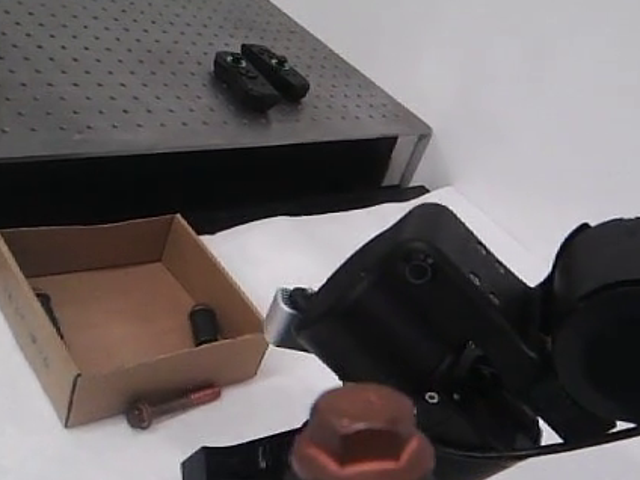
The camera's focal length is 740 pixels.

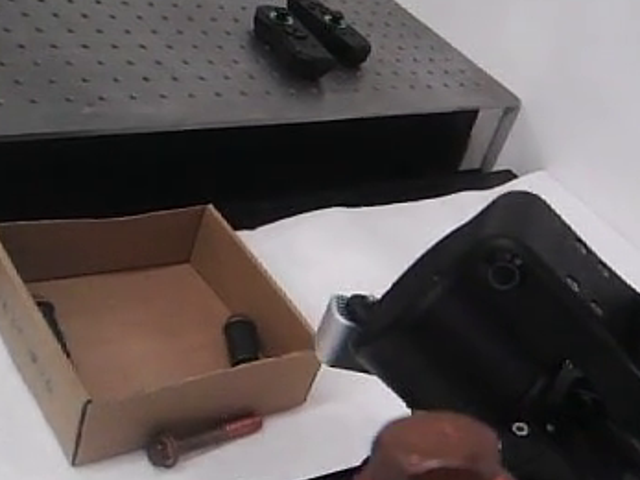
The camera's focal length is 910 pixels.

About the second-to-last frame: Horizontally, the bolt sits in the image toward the left.
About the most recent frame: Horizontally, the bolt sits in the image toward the left.
